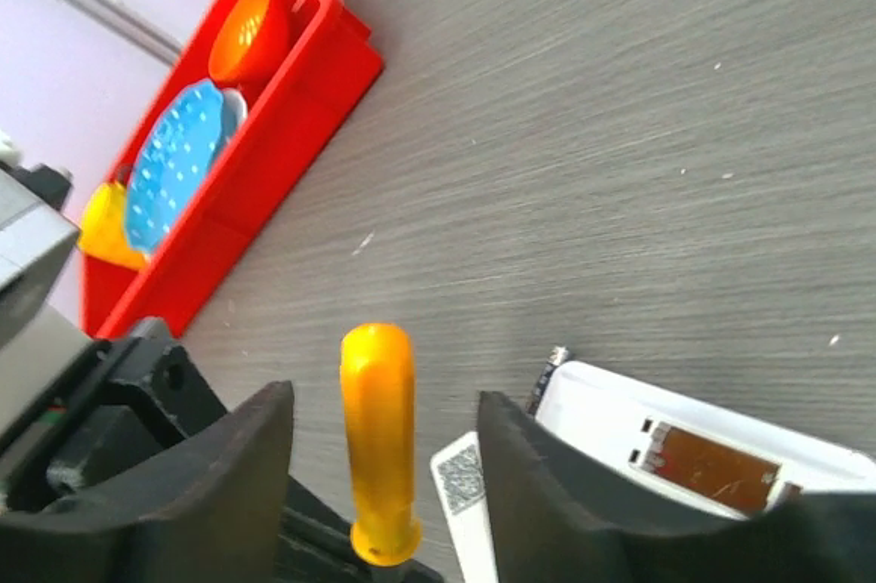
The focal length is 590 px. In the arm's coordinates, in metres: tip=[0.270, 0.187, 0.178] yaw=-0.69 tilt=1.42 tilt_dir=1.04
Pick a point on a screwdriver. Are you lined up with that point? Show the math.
Screwdriver: pixel (378, 373)
Where the gripper would land if lowered straight down: (656, 495)
Offset right in the picture ≈ 0.020 m (measured in the arm's xy plane; from this camera angle, the point appears left of the landing spot)
Offset up in the picture ≈ -0.005 m (measured in the arm's xy plane; from this camera angle, the point appears above the landing spot)
Picture right, in the arm's axes = (cos(yaw), sin(yaw)) = (cos(-0.69), sin(-0.69)) = (0.771, -0.637)
Picture up, in the arm's axes = (-sin(yaw), cos(yaw)) = (0.637, 0.771)
Move = offset right · picture right + offset up · picture up = 0.020 · (0.771, -0.637) + (-0.005) · (0.637, 0.771) = (0.012, -0.017) m
Target = tip + move = (0.270, 0.187) + (0.012, -0.017) = (0.282, 0.170) m
Distance to move = √(0.012² + (-0.017)²) = 0.021 m
Lined up (within 0.02 m)? 0.021 ≥ 0.02, so no
